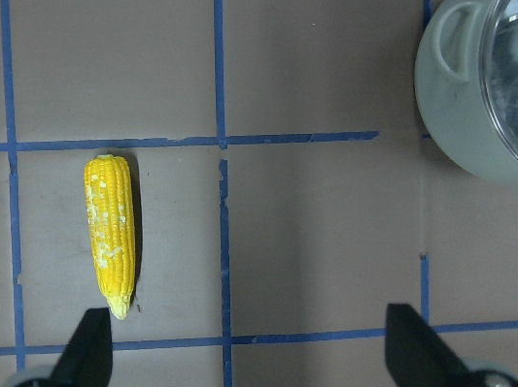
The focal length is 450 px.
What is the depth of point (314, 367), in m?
0.54
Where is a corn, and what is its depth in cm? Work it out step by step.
Pixel: (106, 173)
Edge pixels: (105, 155), (119, 319)
Size in the image = √((119 − 105)² + (319 − 155)²) = 165 px
True size ≈ 18.9 cm
Distance = focal length × true size / size in the image = 450 × 18.9 / 165 = 51.5 cm
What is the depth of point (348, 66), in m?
0.53
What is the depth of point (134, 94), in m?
0.52
